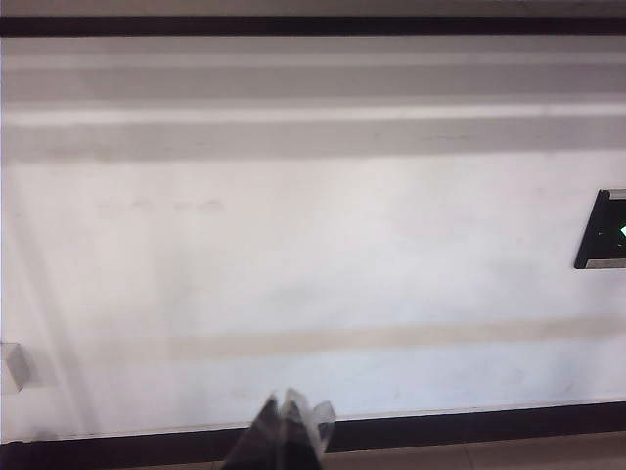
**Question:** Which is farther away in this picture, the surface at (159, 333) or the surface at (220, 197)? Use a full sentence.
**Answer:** Between the surface at (159, 333) and the surface at (220, 197), the greater distance from the camera belongs to the surface at (159, 333).

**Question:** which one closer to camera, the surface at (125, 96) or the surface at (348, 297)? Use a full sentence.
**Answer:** Checking the surface at (125, 96) against the surface at (348, 297), the one with less depth is the surface at (125, 96).

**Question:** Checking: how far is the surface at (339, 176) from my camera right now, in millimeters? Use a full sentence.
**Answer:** The distance between the lens and the surface at (339, 176) is 540 mm.

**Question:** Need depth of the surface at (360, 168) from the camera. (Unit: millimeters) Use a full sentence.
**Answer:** Seen from the camera, the surface at (360, 168) lies at a depth of 537 mm.

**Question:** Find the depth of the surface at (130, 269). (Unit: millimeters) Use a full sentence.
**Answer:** The z-distance from the camera to the surface at (130, 269) is 582 mm.

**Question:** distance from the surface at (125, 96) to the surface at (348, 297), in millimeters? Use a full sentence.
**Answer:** The distance from the surface at (125, 96) to the surface at (348, 297) is 373 mm.

